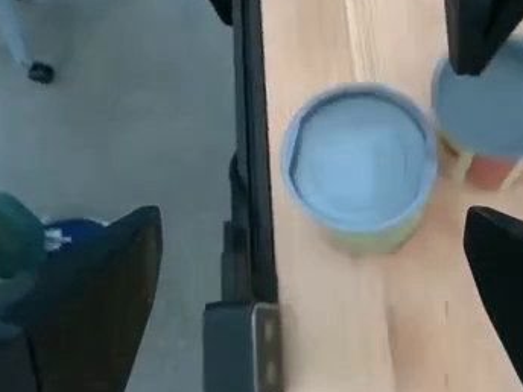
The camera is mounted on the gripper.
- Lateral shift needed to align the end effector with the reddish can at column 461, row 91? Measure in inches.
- 3.1 in right, more or less.
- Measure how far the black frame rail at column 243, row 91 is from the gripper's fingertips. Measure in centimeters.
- Around 21.9 cm to the black frame rail at column 243, row 91.
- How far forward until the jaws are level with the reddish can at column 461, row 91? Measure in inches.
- Still 5.1 in.
